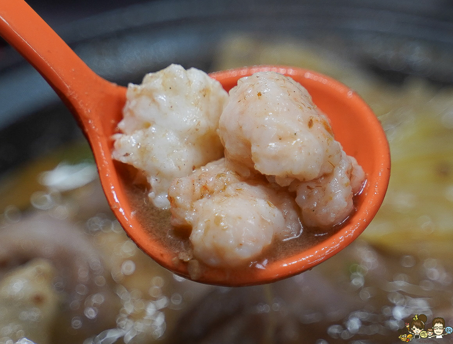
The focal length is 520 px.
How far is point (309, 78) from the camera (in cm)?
14.3
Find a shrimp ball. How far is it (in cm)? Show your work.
Location: (170, 127)
Edges: (149, 196), (196, 69)
Apparent size = √((196 - 149)² + (196 - 69)²) = 135 px
Actual size ≈ 3.2 cm
Distance from the camera = focal length · actual size / apparent size = 520 · 3.2 / 135 = 12.3 cm
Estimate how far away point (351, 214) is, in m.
0.118
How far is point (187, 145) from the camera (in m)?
0.120
